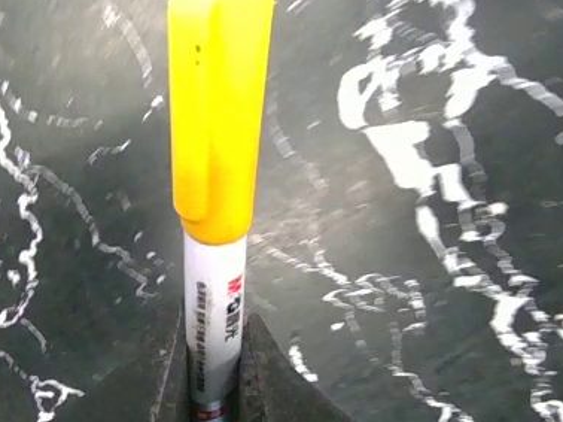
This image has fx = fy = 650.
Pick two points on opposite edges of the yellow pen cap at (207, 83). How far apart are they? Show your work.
Actual size: about 1.2 cm
Edge pixels: (169, 81), (264, 86)
Size in the image = sqrt((264 - 169)^2 + (86 - 81)^2) = 95 px
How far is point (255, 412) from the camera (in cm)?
8.7
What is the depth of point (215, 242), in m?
0.098
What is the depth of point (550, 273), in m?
0.240
